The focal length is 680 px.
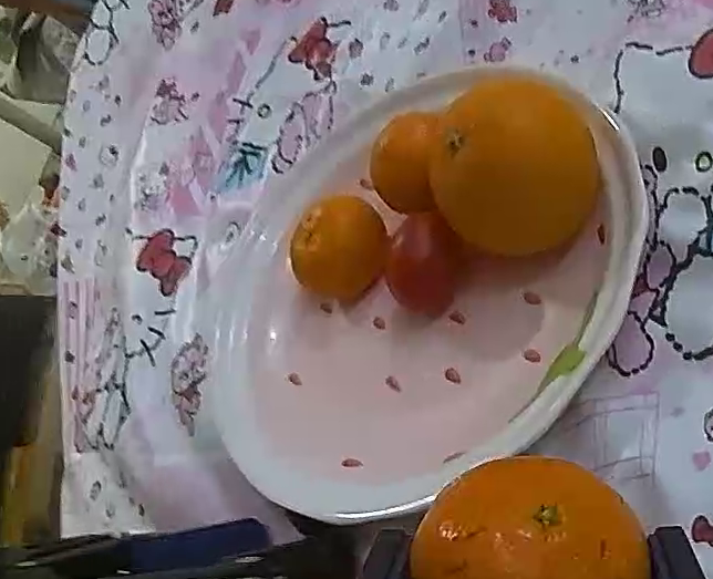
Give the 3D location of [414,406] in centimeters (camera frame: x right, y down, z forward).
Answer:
(2.2, 4.5, 25.8)

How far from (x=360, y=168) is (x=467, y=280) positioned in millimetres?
93

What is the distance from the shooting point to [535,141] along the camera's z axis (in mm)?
218

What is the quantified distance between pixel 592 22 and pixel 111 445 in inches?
12.61

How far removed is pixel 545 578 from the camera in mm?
93

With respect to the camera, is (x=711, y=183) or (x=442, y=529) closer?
(x=442, y=529)

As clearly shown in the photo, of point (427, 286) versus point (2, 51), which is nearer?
point (427, 286)

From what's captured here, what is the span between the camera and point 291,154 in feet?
1.227

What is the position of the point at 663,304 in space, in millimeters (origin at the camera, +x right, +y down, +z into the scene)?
(96, 4, 200)

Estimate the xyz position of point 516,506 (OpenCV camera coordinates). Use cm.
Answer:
(2.4, 3.4, 10.1)

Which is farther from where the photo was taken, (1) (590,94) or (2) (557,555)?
(1) (590,94)

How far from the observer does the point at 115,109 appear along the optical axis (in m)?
0.538

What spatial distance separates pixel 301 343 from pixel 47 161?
8.866 ft

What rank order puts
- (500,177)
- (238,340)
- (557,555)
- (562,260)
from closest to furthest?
(557,555) → (500,177) → (562,260) → (238,340)

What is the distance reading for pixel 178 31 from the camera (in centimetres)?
54.2

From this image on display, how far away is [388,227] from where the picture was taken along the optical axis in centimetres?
30.5

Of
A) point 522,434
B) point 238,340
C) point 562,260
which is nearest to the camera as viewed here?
point 522,434

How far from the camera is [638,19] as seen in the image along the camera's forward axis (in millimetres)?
255

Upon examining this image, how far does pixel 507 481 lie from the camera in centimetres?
10.6

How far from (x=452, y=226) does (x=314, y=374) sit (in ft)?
0.311

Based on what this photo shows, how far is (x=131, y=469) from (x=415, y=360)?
6.85 inches

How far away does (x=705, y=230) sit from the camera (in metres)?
0.197

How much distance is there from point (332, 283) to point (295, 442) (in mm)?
68
